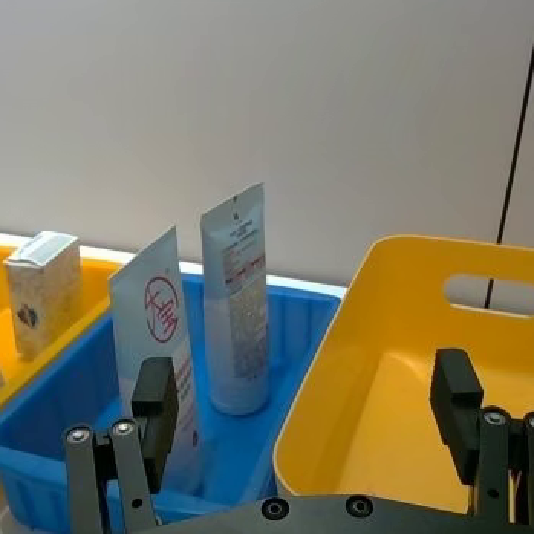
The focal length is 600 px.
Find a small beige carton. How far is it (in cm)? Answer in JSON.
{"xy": [45, 265], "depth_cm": 47.0}
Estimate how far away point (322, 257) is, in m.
0.625
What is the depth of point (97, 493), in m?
0.142
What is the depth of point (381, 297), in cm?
45.8
